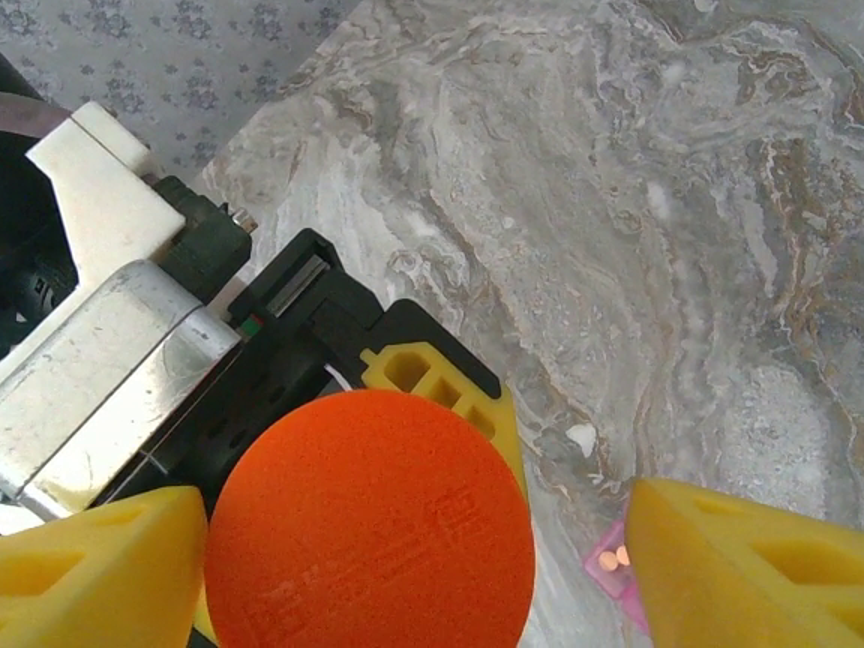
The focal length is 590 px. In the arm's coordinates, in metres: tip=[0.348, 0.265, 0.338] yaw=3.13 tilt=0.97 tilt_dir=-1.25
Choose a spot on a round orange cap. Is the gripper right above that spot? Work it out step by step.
Round orange cap: pixel (372, 519)
Spot straight below the gripper: (416, 510)
Error right in the picture ≈ -0.004 m
Error up in the picture ≈ -0.002 m
Picture right, in the arm's axes = (cos(yaw), sin(yaw)) = (cos(3.13), sin(3.13)) = (-1.000, 0.012)
Picture up, in the arm's axes = (-sin(yaw), cos(yaw)) = (-0.012, -1.000)
Move = error right × picture right + error up × picture up = -0.004 × (-1.000, 0.012) + (-0.002) × (-0.012, -1.000) = (0.004, 0.002) m
Goal = tip + move = (0.348, 0.265) + (0.004, 0.002) = (0.352, 0.267) m
Distance to move = √(0.004² + 0.002²) = 0.004 m
Lined up (within 0.02 m)? 0.004 < 0.02, so yes
